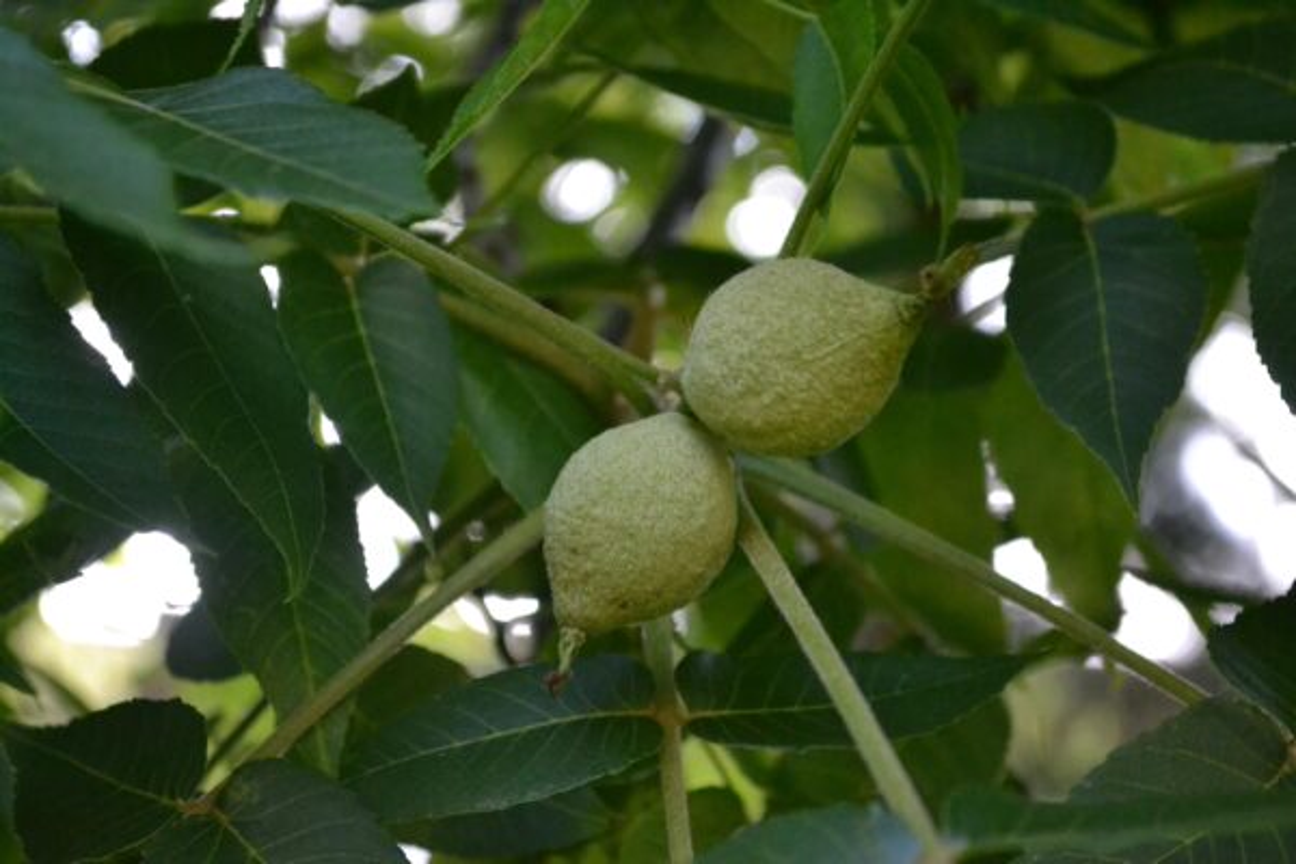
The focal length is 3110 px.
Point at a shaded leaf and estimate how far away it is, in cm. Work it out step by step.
Location: (214, 376)
Edge pixels: (76, 221), (318, 536)
Size in the image = √((318 − 76)² + (536 − 221)²) = 397 px
Physical size ≈ 7.6 cm
Depth = focal length × physical size / size in the image = 3110 × 7.6 / 397 = 59.5 cm
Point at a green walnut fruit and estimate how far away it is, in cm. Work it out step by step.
Location: (638, 525)
Edge pixels: (560, 670), (703, 430)
Size in the image = √((703 − 560)² + (670 − 430)²) = 279 px
Physical size ≈ 5.2 cm
Depth = focal length × physical size / size in the image = 3110 × 5.2 / 279 = 58.0 cm
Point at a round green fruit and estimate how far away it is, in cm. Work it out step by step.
Location: (795, 355)
Edge pixels: (685, 396), (925, 309)
Size in the image = √((925 − 685)² + (396 − 309)²) = 255 px
Physical size ≈ 4.7 cm
Depth = focal length × physical size / size in the image = 3110 × 4.7 / 255 = 57.3 cm
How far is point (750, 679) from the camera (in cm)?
62.9
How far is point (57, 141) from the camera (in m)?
0.47
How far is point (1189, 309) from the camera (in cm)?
64.6
